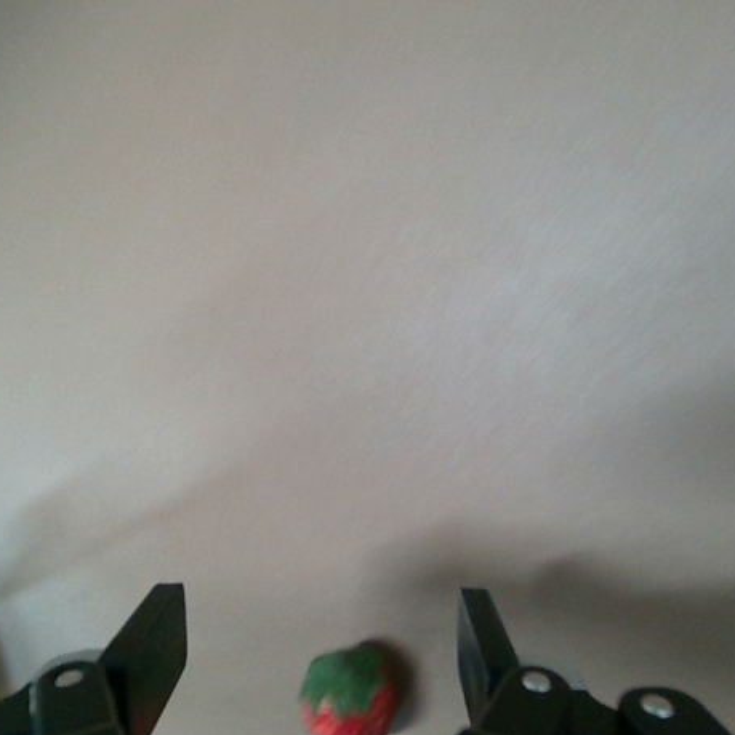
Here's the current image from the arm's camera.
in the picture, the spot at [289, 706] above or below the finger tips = below
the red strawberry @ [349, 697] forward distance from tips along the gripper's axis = 3.9 cm
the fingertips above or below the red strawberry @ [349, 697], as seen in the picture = above
